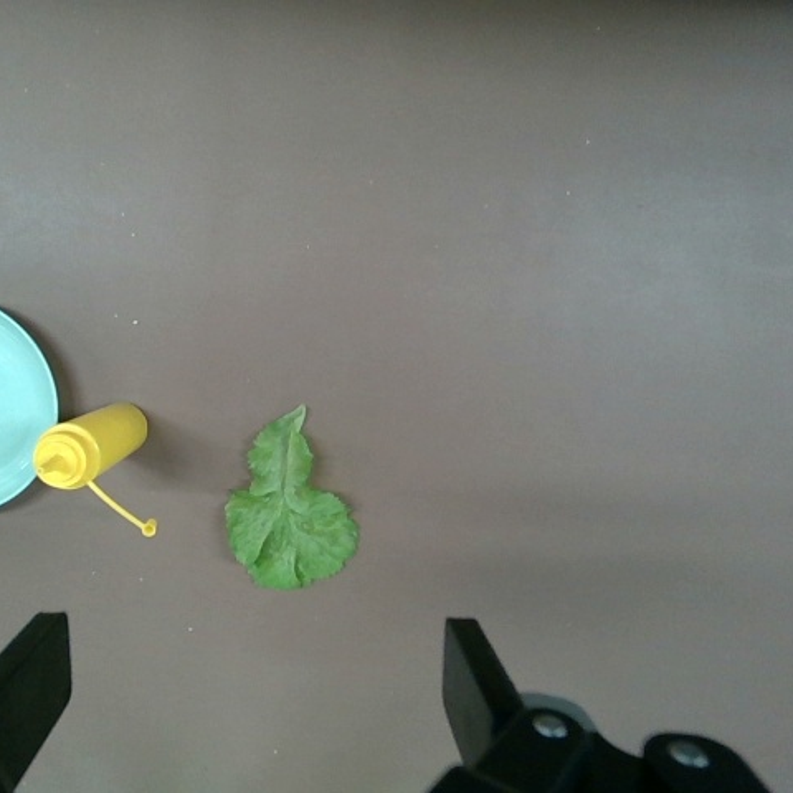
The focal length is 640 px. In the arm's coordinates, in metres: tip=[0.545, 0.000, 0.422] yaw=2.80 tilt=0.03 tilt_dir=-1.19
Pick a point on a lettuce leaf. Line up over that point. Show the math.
Lettuce leaf: pixel (291, 529)
Going straight down, the gripper lands at: (296, 420)
Gap right in the picture ≈ -0.006 m
Gap up in the picture ≈ -0.101 m
Picture right, in the arm's axes = (cos(yaw), sin(yaw)) = (cos(2.80), sin(2.80)) = (-0.942, 0.335)
Picture up, in the arm's axes = (-sin(yaw), cos(yaw)) = (-0.335, -0.942)
Move = gap right × picture right + gap up × picture up = -0.006 × (-0.942, 0.335) + (-0.101) × (-0.335, -0.942) = (0.039, 0.093) m
Target = tip + move = (0.545, 0.000) + (0.039, 0.093) = (0.584, 0.093) m
Distance to move = √(0.039² + 0.093²) = 0.101 m
Lined up before the move (within 0.02 m)? 0.101 ≥ 0.02, so no
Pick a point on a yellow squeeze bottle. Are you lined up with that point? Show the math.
Yellow squeeze bottle: pixel (75, 453)
Going straight down, the gripper lands at: (296, 420)
Gap right in the picture ≈ -0.150 m
Gap up in the picture ≈ -0.003 m
Picture right, in the arm's axes = (cos(yaw), sin(yaw)) = (cos(2.80), sin(2.80)) = (-0.942, 0.335)
Picture up, in the arm's axes = (-sin(yaw), cos(yaw)) = (-0.335, -0.942)
Move = gap right × picture right + gap up × picture up = -0.150 × (-0.942, 0.335) + (-0.003) × (-0.335, -0.942) = (0.142, -0.047) m
Target = tip + move = (0.545, 0.000) + (0.142, -0.047) = (0.687, -0.047) m
Distance to move = √(0.142² + (-0.047)²) = 0.150 m
Lined up (within 0.02 m)? 0.150 ≥ 0.02, so no
